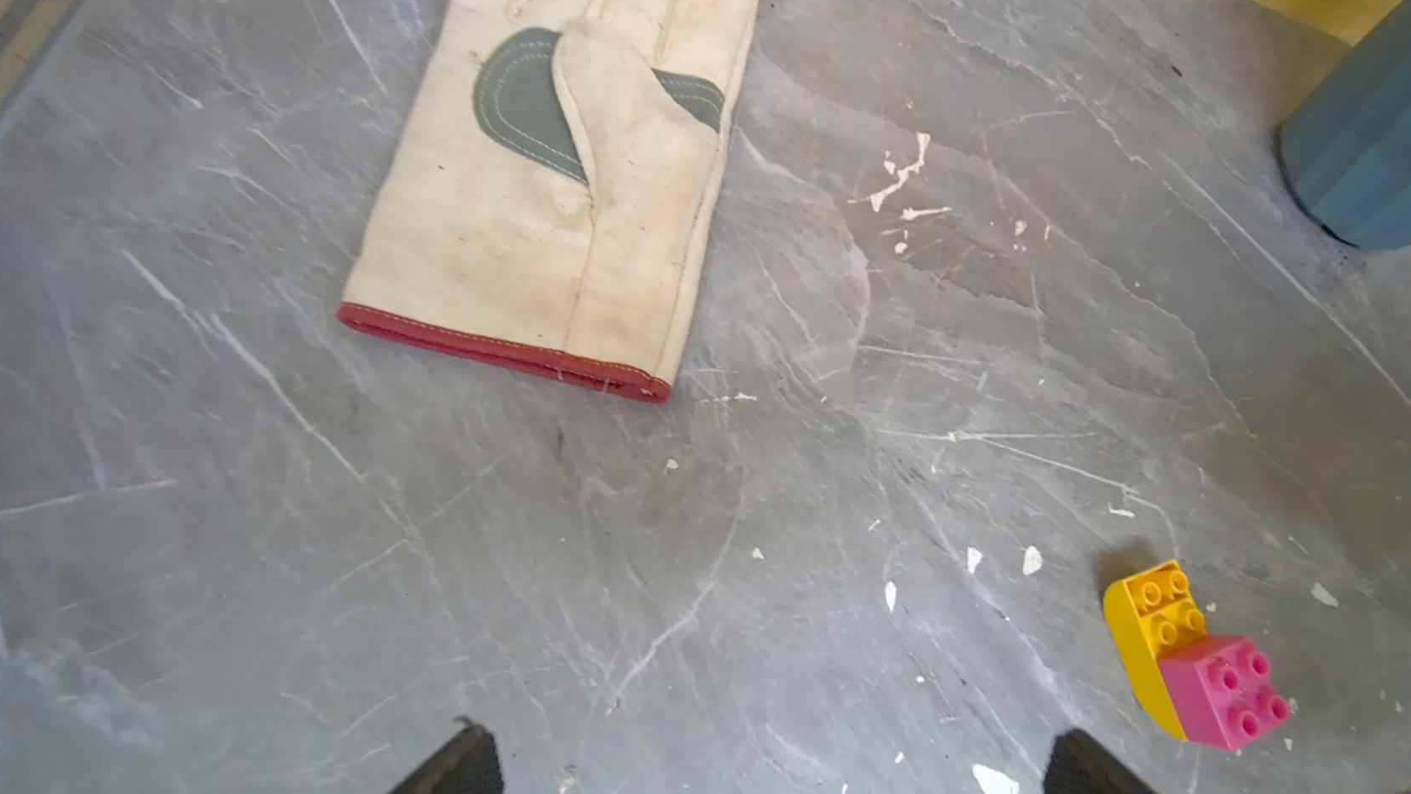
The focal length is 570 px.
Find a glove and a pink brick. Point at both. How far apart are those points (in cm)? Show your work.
Glove: pixel (536, 232), depth ≈ 23.9 cm
Pink brick: pixel (1218, 672), depth ≈ 21.8 cm
Gap in the image plane ≈ 31.7 cm
Depth gap = 23.9 - 21.8 = 2.1 cm
Distance = √(gap in the image plane² + depth gap²) = √(31.7² + 2.1²) = 31.8 cm
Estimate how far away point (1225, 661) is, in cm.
22.1
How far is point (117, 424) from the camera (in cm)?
19.9
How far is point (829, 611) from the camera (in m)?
0.23
